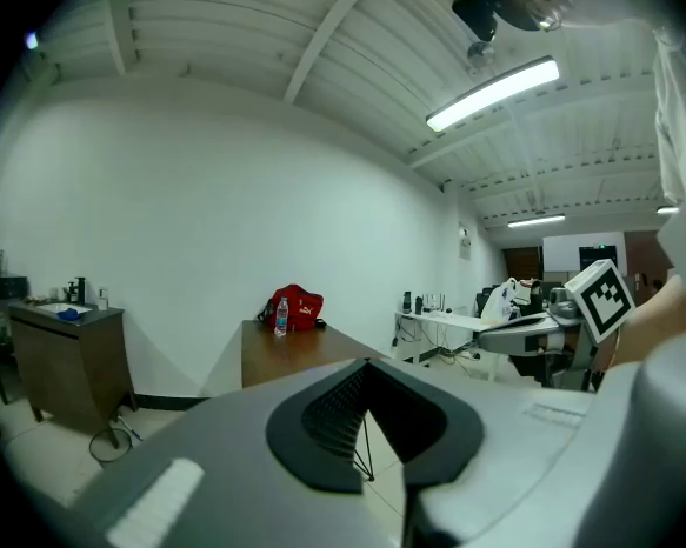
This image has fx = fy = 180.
### What's the length of the vector from point 214,383 to point 341,268? Give it in feet. No need to be exact. Leave out the unit.
4

### Point 240,225 closer than 2 ft to the lens?
no

### From the camera, how far is point 375,281? Give it in feet. No need to be exact. Leave out the unit.
6

